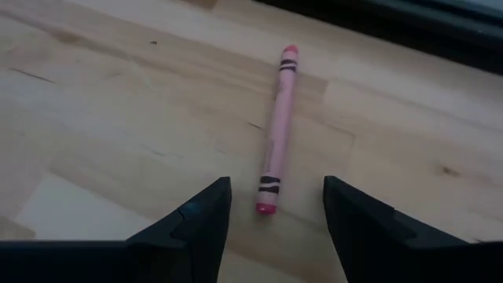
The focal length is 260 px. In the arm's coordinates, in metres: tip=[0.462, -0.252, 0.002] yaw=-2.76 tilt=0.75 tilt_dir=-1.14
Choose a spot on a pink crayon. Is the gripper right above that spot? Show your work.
Pink crayon: pixel (276, 130)
Where the gripper would land: (278, 186)
Error right in the image: about 0.000 m
Error up in the image: about 0.026 m
Image right, in the arm's axes = (cos(yaw), sin(yaw)) = (cos(-2.76), sin(-2.76)) = (-0.928, -0.372)
Image up, in the arm's axes = (-sin(yaw), cos(yaw)) = (0.372, -0.928)
Move = error right * image right + error up * image up = 0.000 * (-0.928, -0.372) + 0.026 * (0.372, -0.928) = (0.010, -0.024) m
Target = tip + move = (0.462, -0.252) + (0.010, -0.024) = (0.472, -0.276) m
Length of the move = sqrt(0.010^2 + (-0.024)^2) = 0.026 m
Lined up (within 0.02 m)? 0.026 >= 0.02, so no
